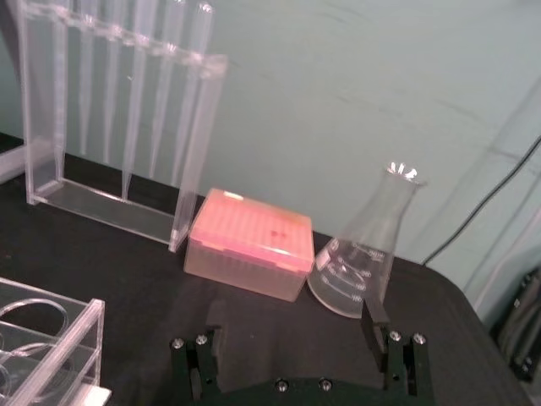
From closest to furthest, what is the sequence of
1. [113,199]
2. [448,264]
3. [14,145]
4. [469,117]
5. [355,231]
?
[355,231] → [113,199] → [14,145] → [469,117] → [448,264]

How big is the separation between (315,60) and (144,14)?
0.422 metres

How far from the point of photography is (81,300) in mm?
264

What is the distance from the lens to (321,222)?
77.8 centimetres

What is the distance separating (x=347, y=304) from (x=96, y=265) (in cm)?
23.6

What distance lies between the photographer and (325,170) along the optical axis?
711 millimetres

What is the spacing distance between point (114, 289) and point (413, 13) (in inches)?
24.68

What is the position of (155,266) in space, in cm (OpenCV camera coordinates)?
(-10.9, 6.0, 31.7)

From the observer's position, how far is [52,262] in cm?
28.5

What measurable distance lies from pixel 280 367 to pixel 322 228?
0.530 metres

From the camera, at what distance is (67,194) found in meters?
0.358

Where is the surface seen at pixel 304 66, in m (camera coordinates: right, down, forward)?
(0.066, -0.261, 0.630)

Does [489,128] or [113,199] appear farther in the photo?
[489,128]

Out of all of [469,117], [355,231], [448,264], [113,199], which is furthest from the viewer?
[448,264]

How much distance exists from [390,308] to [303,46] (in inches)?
18.97

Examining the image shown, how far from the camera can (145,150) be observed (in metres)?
0.722

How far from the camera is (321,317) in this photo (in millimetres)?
329

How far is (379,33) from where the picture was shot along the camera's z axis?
593 mm

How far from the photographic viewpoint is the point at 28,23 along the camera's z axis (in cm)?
25.8

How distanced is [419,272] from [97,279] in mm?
394

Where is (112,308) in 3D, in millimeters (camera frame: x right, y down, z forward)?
(-127, 85, 268)

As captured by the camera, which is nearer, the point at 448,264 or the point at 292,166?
the point at 292,166

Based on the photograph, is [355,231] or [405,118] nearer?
[355,231]
